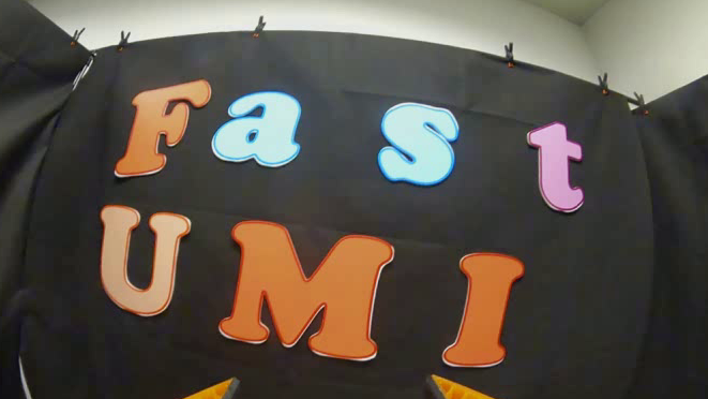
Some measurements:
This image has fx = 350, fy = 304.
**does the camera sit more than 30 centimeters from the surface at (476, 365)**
Yep.

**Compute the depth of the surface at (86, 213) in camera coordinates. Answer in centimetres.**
78.3

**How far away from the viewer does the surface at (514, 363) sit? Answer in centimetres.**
70.3

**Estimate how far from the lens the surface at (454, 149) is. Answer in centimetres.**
88.4

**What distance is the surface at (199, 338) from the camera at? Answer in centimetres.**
69.4

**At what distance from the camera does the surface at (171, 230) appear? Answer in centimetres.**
77.0

